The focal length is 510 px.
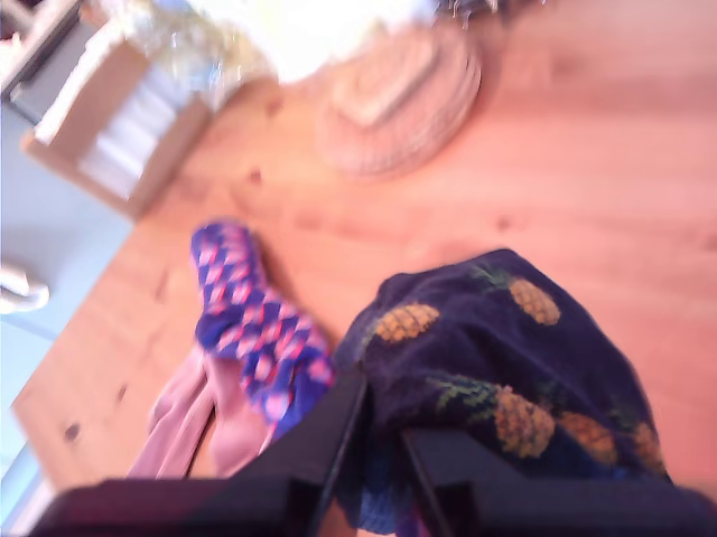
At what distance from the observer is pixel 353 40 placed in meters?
0.677

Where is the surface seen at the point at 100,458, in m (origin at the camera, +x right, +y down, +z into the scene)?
(-0.280, 0.198, 0.537)

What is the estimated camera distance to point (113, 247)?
6.683 feet

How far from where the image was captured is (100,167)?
0.795 metres

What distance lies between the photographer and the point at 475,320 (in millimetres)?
117

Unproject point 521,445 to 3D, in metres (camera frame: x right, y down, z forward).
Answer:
(0.029, 0.033, 0.096)

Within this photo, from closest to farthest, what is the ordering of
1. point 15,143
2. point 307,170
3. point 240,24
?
point 307,170, point 240,24, point 15,143

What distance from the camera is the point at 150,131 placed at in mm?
840

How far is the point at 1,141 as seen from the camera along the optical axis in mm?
1728

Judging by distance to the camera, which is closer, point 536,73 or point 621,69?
point 621,69

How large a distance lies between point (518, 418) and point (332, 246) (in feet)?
1.356

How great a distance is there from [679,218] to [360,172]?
0.289m

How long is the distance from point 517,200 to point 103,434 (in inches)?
19.42

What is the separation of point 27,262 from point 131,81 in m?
1.361

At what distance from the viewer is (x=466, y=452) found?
8.6 cm

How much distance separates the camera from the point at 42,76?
67.47 inches

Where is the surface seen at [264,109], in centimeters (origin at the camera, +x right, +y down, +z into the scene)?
(-15.1, -24.2, 75.7)

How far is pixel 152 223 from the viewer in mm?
775

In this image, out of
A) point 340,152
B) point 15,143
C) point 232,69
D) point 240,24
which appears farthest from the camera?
point 15,143

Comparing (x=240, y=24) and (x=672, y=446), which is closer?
(x=672, y=446)

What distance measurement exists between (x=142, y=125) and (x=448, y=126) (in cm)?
57.4

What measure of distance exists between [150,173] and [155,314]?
306 mm
